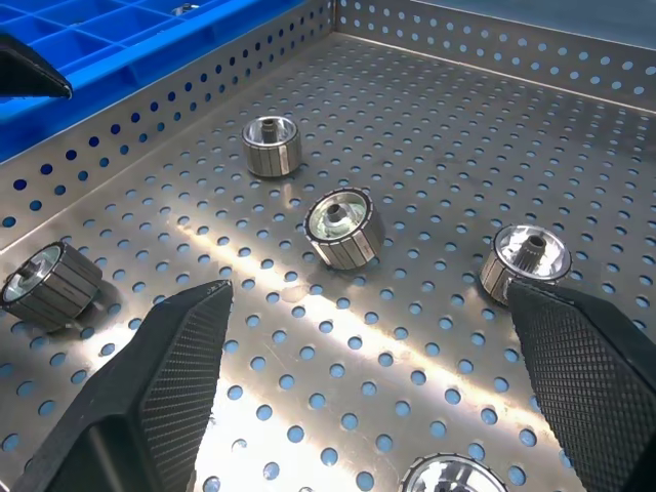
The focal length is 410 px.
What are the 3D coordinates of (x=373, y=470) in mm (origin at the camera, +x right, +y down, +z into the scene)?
(21, 90, 161)

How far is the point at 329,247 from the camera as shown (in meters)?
0.208

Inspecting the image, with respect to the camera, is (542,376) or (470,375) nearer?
(542,376)

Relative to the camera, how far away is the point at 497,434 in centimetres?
16.9

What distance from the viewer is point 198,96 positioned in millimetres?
327

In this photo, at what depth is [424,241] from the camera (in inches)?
9.59

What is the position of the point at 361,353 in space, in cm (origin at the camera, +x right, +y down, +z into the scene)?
(1.9, 5.2, 19.6)

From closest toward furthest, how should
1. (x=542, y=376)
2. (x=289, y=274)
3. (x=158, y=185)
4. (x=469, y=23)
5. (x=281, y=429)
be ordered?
(x=542, y=376) < (x=281, y=429) < (x=289, y=274) < (x=158, y=185) < (x=469, y=23)

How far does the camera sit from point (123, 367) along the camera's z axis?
0.062 metres

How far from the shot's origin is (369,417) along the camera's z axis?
17.5cm

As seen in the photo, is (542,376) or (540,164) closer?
(542,376)

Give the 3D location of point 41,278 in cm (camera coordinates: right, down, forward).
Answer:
(-12.9, 1.5, 18.5)

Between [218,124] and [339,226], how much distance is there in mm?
177

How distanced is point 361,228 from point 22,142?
20.4 cm

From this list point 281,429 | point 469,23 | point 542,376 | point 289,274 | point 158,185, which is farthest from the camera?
point 469,23

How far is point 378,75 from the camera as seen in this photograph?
1.267 ft

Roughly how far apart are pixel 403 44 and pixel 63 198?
0.345 m

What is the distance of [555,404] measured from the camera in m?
0.081

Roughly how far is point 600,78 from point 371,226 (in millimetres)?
282

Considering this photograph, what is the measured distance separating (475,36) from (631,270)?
26.0 centimetres

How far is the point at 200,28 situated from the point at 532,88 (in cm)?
29.1

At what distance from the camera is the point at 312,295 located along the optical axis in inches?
8.60

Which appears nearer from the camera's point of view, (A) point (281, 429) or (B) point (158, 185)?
(A) point (281, 429)
